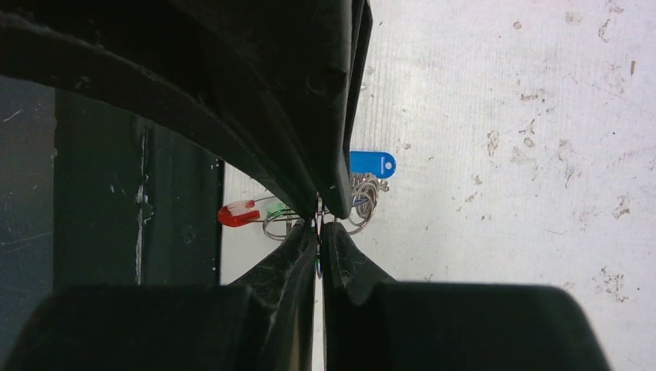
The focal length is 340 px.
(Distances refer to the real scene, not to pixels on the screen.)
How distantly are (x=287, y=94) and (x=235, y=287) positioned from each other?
0.04 m

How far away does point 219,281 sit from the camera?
0.28 m

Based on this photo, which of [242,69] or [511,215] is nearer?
[242,69]

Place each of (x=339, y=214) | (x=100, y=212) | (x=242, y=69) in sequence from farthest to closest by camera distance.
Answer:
1. (x=100, y=212)
2. (x=339, y=214)
3. (x=242, y=69)

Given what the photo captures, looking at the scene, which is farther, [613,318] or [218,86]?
[613,318]

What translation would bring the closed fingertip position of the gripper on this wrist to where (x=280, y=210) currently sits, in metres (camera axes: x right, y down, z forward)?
(-0.034, 0.003, 0.127)

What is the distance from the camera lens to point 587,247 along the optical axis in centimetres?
29.7

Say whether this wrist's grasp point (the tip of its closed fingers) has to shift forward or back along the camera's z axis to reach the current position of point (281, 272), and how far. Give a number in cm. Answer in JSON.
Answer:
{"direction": "back", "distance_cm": 6.5}

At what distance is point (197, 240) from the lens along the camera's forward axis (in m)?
0.28

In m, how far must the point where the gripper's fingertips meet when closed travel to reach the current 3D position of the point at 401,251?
0.16

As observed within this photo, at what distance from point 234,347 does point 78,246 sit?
308mm

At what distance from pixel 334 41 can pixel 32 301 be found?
351 millimetres

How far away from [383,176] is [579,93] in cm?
18.7

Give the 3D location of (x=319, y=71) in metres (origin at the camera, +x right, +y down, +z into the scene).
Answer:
(-0.001, -0.022, 0.065)

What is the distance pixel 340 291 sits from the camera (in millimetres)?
71

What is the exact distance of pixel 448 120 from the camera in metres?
0.28

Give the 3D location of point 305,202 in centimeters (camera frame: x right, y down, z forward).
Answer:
(-0.7, 0.6, 12.2)

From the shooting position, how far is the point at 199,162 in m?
0.28

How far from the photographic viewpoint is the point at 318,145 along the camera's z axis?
0.300ft

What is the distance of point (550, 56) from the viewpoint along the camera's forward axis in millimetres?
285

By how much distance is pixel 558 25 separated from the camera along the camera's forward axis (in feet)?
0.93

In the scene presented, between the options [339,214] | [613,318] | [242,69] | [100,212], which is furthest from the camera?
[613,318]

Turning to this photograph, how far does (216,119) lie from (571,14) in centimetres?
33.8

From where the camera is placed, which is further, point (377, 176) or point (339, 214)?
point (377, 176)

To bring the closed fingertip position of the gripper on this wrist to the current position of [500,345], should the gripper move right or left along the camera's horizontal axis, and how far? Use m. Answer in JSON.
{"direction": "right", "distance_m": 0.019}

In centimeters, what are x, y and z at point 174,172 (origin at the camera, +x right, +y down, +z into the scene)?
(-12.5, -1.0, 27.7)
